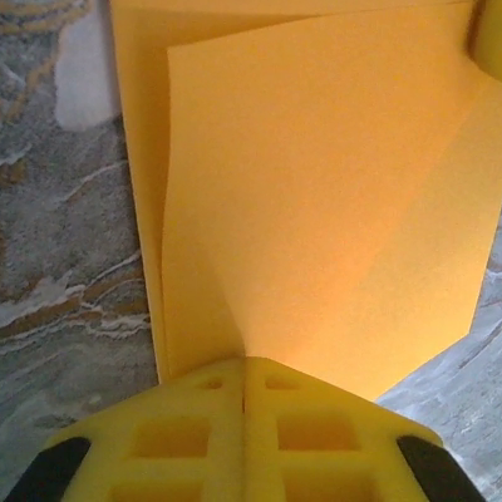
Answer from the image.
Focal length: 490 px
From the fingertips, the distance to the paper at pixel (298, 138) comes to 2in.
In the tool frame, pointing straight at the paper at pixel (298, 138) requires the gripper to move up.
